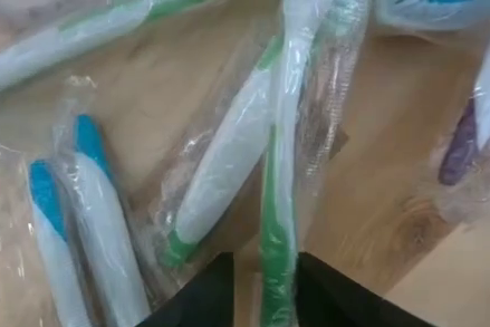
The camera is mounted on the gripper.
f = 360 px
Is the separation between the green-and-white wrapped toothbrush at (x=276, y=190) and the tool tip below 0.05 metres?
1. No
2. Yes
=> 2
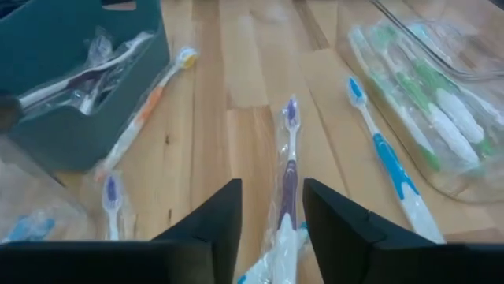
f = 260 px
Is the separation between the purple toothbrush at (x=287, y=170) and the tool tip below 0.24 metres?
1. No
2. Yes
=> 2
